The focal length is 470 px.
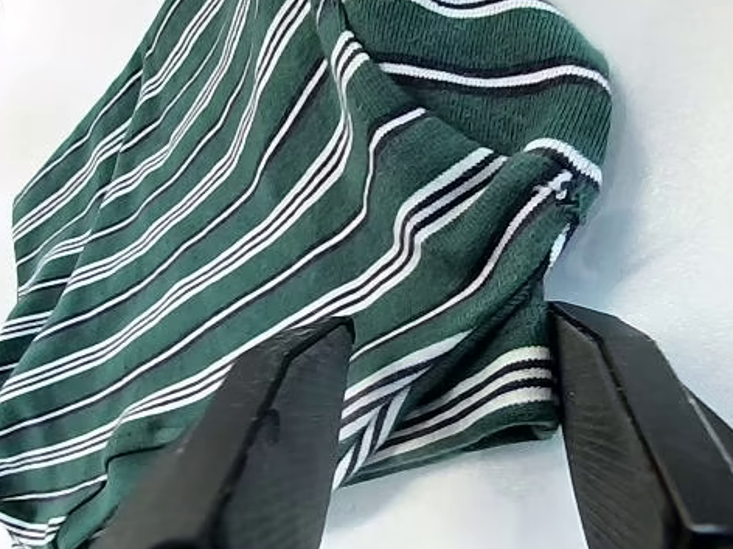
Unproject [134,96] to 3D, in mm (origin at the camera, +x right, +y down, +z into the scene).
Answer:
(-127, -98, 285)

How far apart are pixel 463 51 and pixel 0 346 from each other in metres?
0.342

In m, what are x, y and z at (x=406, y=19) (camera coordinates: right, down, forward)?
(0.011, -0.067, 0.129)

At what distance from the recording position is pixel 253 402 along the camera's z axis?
0.067 meters

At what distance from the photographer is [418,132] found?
119 mm

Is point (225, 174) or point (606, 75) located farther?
point (225, 174)

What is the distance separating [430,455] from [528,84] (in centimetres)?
8.9

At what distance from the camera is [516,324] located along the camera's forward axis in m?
0.094

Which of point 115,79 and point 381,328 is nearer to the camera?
point 381,328

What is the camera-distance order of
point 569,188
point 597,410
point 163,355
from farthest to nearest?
point 163,355 > point 569,188 > point 597,410

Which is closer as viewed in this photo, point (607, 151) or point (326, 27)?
point (607, 151)

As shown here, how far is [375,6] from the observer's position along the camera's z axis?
130mm

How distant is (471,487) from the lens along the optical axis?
10.9cm

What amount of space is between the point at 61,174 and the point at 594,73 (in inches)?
13.91

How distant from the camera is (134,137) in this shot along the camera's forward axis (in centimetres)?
27.3

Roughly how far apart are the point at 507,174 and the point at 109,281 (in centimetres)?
22.9

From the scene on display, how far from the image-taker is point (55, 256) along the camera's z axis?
0.328 metres

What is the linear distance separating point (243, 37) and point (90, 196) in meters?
0.162

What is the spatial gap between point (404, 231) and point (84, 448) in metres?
0.221

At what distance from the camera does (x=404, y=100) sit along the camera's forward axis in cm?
12.8

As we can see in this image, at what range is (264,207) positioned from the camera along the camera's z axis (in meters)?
0.178

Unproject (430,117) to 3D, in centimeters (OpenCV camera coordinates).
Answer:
(1.6, -3.9, 11.9)

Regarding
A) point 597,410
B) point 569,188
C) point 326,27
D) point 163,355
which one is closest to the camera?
point 597,410
